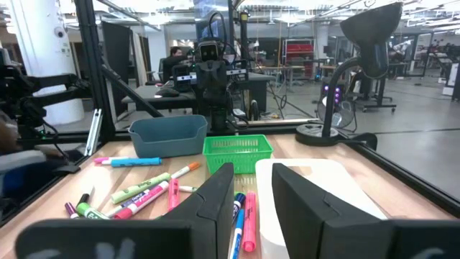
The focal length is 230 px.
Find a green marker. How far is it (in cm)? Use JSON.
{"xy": [133, 190], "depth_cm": 44.8}
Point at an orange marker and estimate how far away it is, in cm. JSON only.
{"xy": [194, 165], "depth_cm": 54.5}
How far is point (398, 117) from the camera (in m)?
3.800
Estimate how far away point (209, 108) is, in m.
0.754
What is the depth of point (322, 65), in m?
4.583
